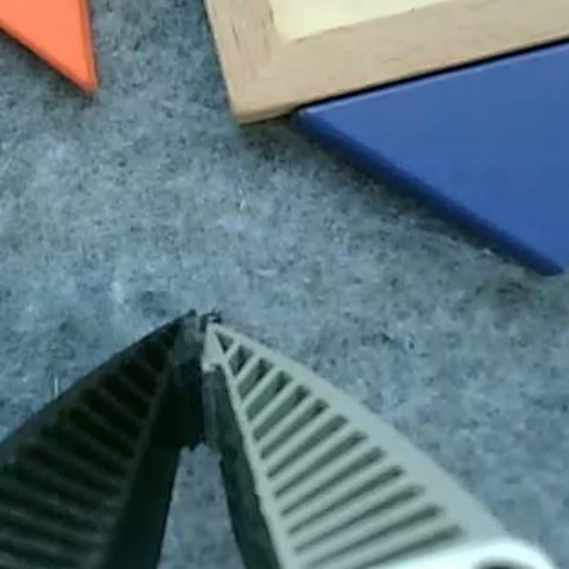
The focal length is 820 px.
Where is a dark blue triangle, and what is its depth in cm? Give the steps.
Pixel: (513, 137)
Edge pixels: (498, 58), (552, 273)
Size in the image = √((552 - 498)² + (273 - 58)²) = 222 px
True size ≈ 3.3 cm
Depth = focal length · true size / size in the image = 820 · 3.3 / 222 = 12.2 cm
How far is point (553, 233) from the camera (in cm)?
12.2
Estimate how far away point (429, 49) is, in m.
0.125
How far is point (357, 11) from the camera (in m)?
0.132
